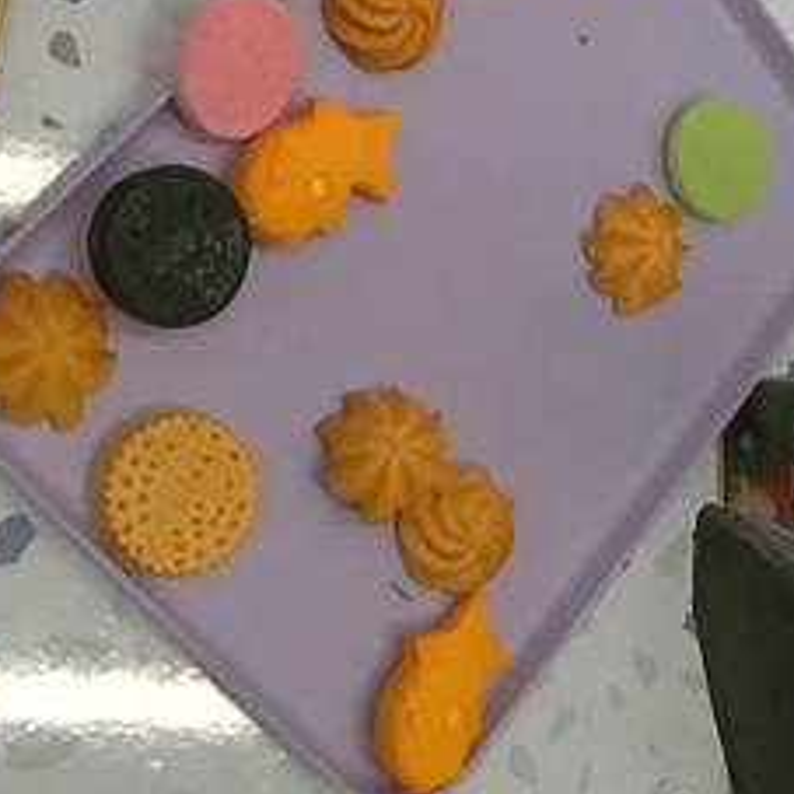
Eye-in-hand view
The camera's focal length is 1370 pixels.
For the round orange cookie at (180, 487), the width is 47 millimetres.
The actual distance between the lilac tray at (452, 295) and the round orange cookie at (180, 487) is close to 113 millimetres.
